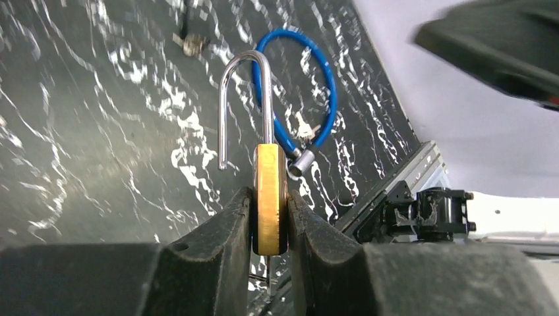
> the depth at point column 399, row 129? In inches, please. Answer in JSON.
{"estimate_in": 25.4}
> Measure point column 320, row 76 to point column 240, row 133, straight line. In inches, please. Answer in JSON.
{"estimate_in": 8.5}
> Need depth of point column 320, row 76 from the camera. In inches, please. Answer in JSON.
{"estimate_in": 20.7}
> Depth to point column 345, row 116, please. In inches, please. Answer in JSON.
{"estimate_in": 21.4}
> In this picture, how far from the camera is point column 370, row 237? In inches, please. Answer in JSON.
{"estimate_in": 20.1}
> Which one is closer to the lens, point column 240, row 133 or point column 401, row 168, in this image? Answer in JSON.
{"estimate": "point column 240, row 133"}
